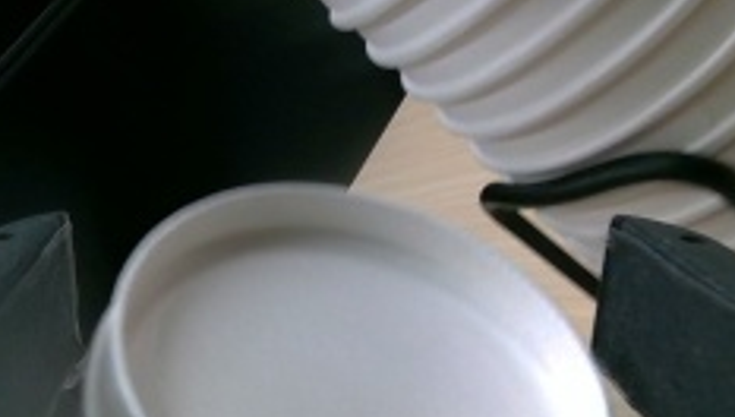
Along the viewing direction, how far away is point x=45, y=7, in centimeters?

122.0 cm from the camera.

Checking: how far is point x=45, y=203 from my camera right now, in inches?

Point x=45, y=203 sits about 46.7 in away.

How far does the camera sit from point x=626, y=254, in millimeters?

About 98 mm from the camera.

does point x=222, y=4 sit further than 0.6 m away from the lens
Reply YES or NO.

YES.

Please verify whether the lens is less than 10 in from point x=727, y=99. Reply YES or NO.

YES.

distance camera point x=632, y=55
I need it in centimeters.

The depth is 14.2 cm.

